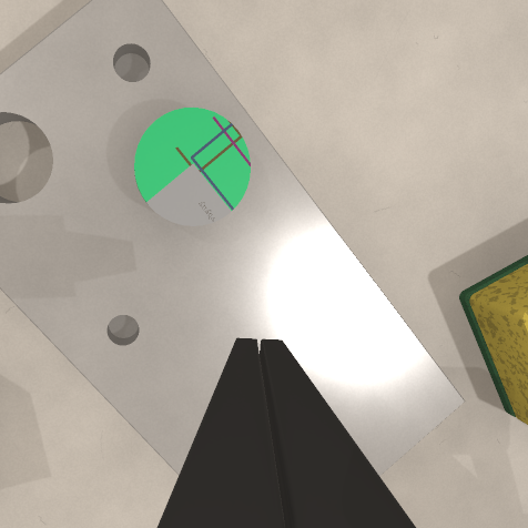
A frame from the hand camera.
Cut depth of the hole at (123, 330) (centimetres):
0.9
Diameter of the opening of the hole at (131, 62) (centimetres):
1.2
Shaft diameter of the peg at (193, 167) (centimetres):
3.6
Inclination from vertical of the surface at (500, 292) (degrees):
0
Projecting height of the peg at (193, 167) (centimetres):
1.7
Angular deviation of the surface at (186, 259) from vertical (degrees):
90
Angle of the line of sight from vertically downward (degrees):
16
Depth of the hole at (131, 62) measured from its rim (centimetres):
1.2
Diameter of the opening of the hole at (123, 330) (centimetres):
1.1
